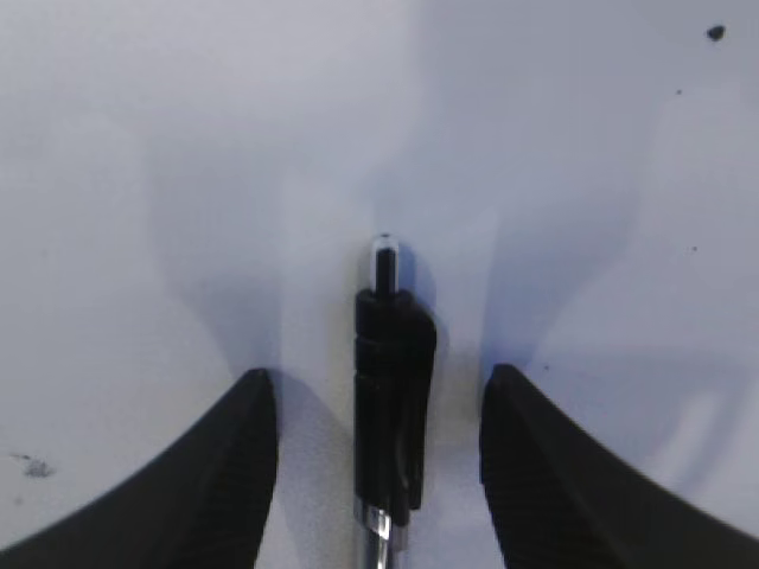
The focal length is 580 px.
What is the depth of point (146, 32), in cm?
10.3
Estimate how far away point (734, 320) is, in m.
0.123
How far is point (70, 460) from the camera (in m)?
0.122
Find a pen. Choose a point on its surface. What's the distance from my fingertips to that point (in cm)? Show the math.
Where the fingertips would meet: at (376, 383), depth ≈ 12.1 cm
Pen: at (391, 391), depth ≈ 11.2 cm
Ahead = object depth − fingertip depth = 11.2 − 12.1 = -0.9 cm
Right of the fingertips ≈ 0.3 cm
Down from the fingertips ≈ 0.0 cm
Total distance = √(ahead² + right² + down²) = √((-0.9)² + 0.3² + 0.0²) = 0.9 cm
